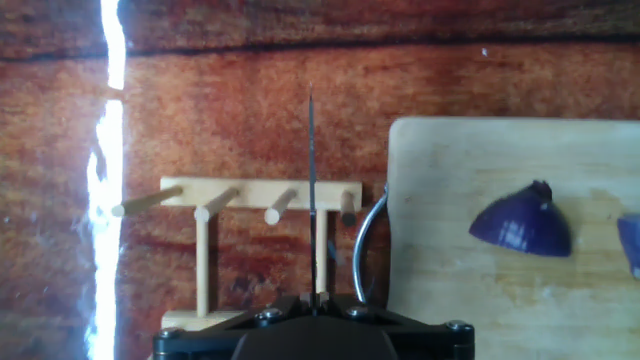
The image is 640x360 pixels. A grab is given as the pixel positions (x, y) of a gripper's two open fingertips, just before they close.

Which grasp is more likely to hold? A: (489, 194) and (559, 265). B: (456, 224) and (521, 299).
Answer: A

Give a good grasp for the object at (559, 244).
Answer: [[480, 189], [572, 267]]

